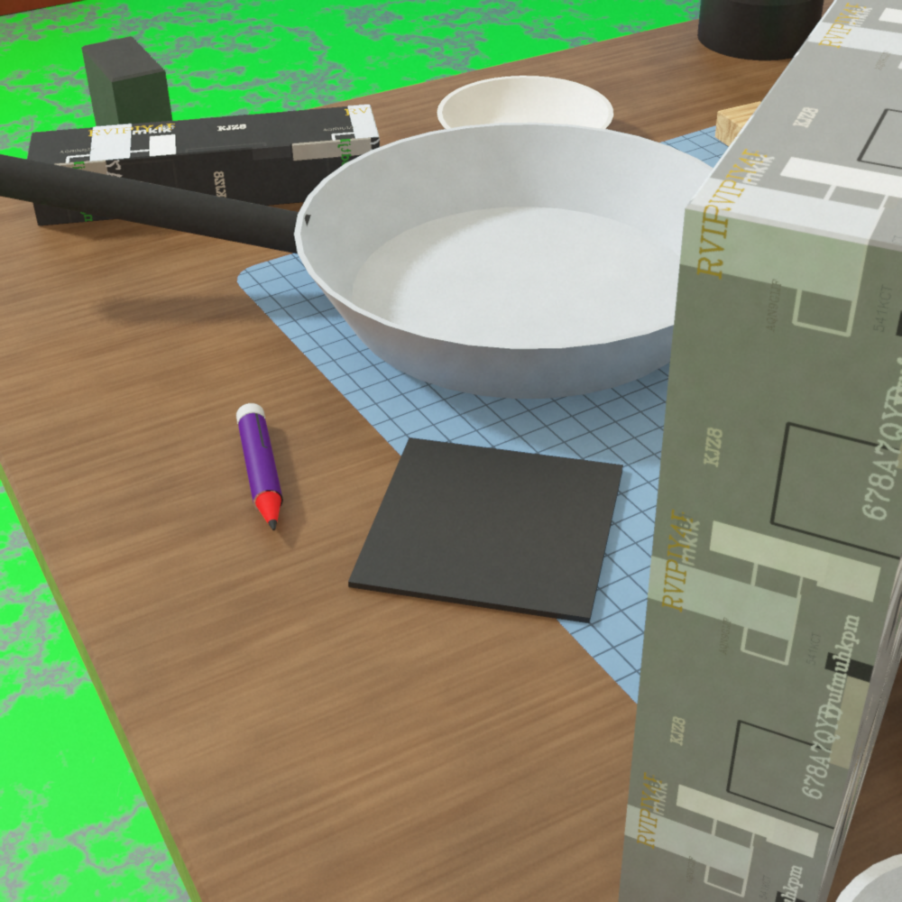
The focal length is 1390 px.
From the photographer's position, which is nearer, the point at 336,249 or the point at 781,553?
the point at 781,553

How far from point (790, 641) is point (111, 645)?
31.7cm

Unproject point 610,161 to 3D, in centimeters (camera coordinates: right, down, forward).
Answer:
(9.2, -16.7, 80.4)

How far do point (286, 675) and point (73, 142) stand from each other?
1.393 feet

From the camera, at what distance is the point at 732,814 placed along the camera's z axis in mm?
355

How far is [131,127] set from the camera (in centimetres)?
83.5

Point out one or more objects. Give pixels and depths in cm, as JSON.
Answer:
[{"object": "tile", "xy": [492, 529], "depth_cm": 59.3}, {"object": "marker", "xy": [260, 462], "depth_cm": 61.7}]

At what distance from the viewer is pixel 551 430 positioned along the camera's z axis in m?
0.653

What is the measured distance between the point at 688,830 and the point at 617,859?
0.105m

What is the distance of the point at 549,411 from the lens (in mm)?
665

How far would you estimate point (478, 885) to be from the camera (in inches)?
18.02

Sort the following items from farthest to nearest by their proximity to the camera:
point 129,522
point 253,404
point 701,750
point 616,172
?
point 616,172
point 253,404
point 129,522
point 701,750

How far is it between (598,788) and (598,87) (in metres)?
0.606

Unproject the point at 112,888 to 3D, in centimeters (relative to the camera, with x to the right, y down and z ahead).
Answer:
(-35.4, 45.8, 145.5)

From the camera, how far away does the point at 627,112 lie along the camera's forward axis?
93.2 cm

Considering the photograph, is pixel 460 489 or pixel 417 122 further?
pixel 417 122

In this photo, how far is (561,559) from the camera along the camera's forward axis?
577 millimetres

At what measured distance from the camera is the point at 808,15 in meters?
0.987
